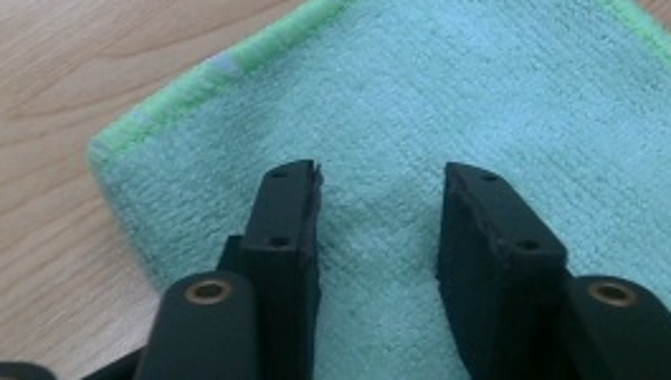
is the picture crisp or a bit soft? a bit soft and grainy
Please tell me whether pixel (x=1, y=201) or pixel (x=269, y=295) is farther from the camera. pixel (x=1, y=201)
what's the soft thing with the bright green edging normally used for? wiping and cleaning
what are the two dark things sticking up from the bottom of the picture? the gripper's fingers
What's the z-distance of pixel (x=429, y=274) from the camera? about 101 millimetres
